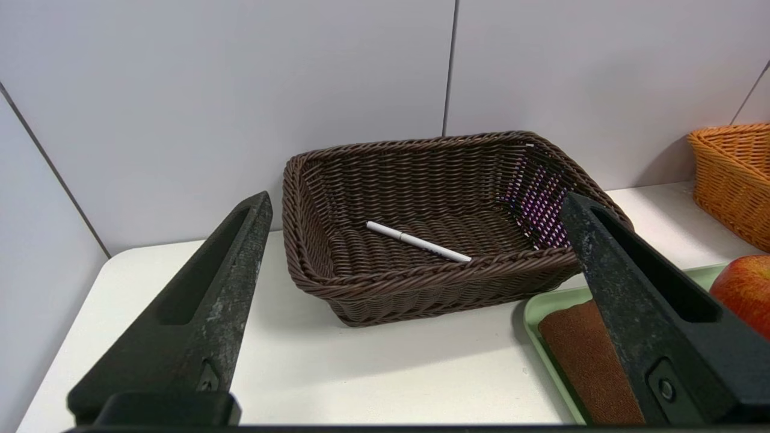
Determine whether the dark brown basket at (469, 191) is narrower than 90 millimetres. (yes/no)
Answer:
No
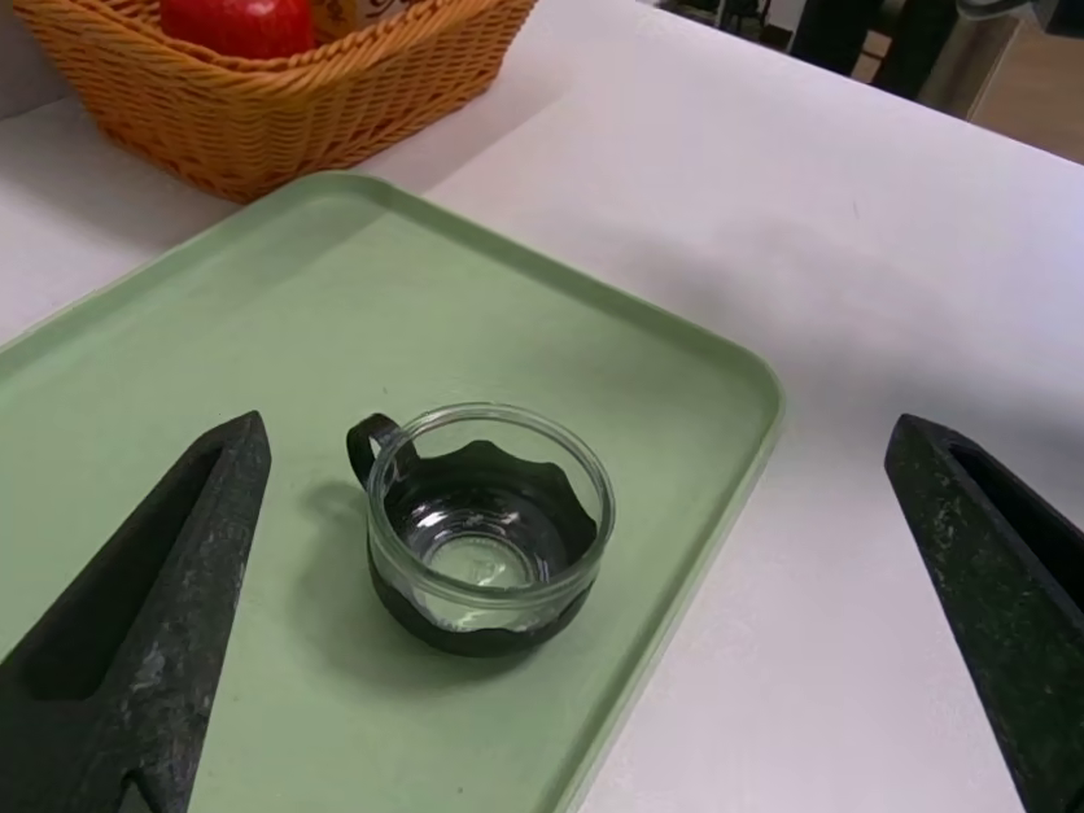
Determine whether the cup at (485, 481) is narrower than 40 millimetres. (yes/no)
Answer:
No
